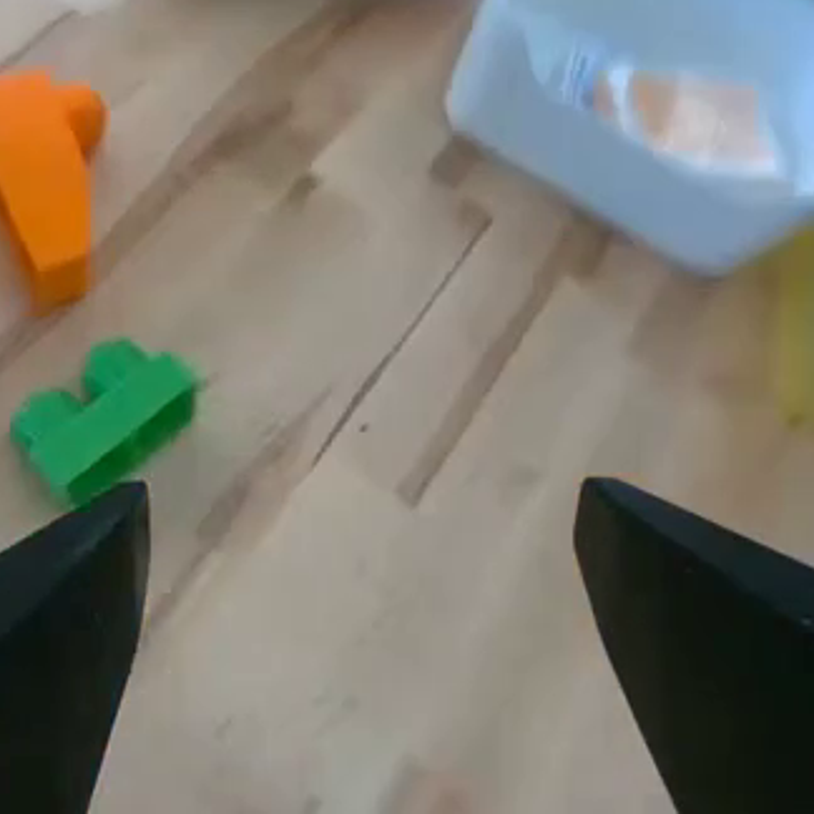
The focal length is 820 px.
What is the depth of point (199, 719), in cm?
28.3
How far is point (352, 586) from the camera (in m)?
0.314
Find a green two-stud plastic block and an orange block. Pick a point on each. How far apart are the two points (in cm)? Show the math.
Green two-stud plastic block: pixel (86, 438), depth ≈ 28.4 cm
Orange block: pixel (31, 119), depth ≈ 33.4 cm
Gap in the image plane ≈ 13.2 cm
Depth gap = 33.4 - 28.4 = 5.0 cm
Straight-line distance = sqrt(gap in the image plane^2 + depth gap^2) = sqrt(13.2^2 + 5.0^2) = 14.1 cm
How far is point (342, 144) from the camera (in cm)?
40.9
